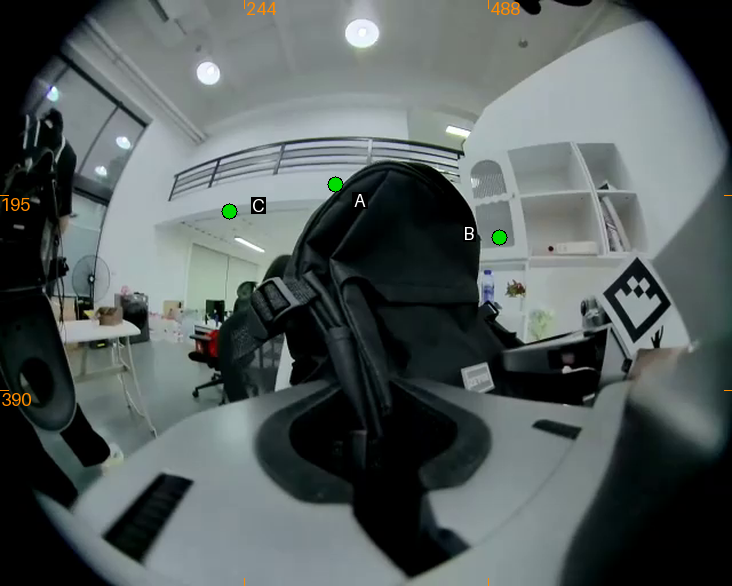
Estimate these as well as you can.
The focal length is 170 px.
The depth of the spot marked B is 0.73 m.
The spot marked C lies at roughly 2.32 m from the camera.
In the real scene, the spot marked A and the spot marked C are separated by 1.92 m, point to point.
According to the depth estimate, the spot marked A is 2.24 m from the camera.
